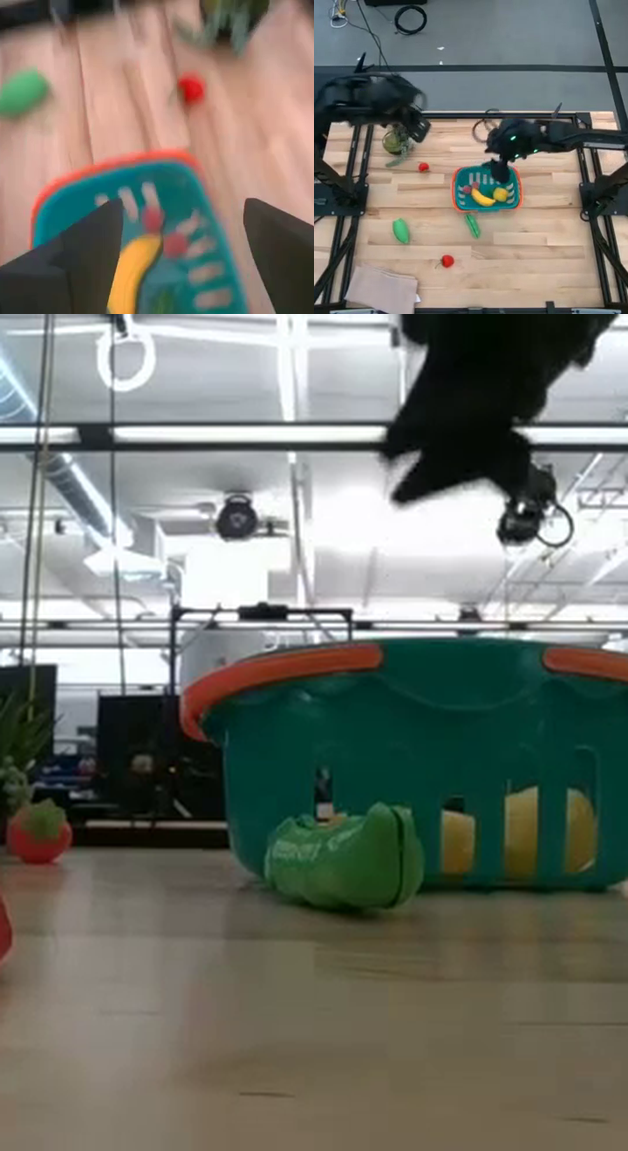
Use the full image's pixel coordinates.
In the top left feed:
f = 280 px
Question: gap between jaw tips and the yellow banana located at (133, 267)? Report lengths in mm. Tell me briefly.
Answer: roughly 225 mm

